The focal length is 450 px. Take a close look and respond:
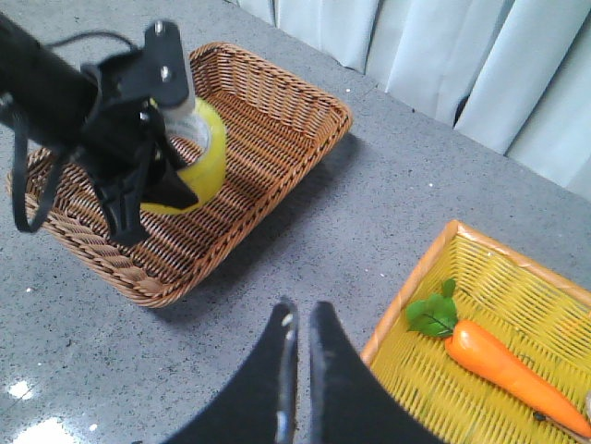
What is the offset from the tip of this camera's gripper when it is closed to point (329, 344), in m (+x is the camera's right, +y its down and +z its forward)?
(0.005, -0.006, -0.028)

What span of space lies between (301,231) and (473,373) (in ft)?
0.75

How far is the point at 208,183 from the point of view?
0.42 m

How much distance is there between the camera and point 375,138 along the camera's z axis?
619 millimetres

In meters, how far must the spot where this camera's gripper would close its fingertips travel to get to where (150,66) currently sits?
0.24

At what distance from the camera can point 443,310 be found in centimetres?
42.3

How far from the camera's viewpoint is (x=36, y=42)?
10.38 inches

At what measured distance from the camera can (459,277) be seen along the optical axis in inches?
18.70

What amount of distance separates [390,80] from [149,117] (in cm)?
42.6

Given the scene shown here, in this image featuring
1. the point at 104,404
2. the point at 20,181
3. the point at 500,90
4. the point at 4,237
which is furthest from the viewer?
the point at 500,90

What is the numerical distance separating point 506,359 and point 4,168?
584 millimetres

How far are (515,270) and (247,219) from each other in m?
0.27

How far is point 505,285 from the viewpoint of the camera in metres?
0.45

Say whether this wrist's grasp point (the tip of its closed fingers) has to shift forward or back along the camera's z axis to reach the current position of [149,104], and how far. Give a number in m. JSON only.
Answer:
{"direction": "forward", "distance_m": 0.198}

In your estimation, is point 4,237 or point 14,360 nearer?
point 14,360

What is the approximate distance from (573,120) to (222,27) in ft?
1.74

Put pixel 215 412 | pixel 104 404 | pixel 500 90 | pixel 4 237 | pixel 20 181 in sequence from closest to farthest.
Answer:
pixel 215 412 < pixel 20 181 < pixel 104 404 < pixel 4 237 < pixel 500 90

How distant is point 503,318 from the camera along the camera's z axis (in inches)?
18.23

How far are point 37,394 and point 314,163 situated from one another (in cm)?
34.4

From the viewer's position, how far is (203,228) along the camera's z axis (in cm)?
50.4

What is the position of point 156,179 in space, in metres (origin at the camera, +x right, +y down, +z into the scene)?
(-0.108, -0.025, 0.342)

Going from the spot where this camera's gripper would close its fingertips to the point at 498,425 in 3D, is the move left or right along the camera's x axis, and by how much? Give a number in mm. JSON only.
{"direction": "right", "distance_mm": 177}

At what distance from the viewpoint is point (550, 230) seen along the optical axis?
0.55 metres

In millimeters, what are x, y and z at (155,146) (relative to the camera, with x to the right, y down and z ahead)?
(-105, -48, 333)

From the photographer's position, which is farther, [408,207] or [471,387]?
[408,207]

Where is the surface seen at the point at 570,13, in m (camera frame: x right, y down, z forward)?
(0.273, -0.200, 0.458)

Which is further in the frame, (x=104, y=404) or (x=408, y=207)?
(x=408, y=207)
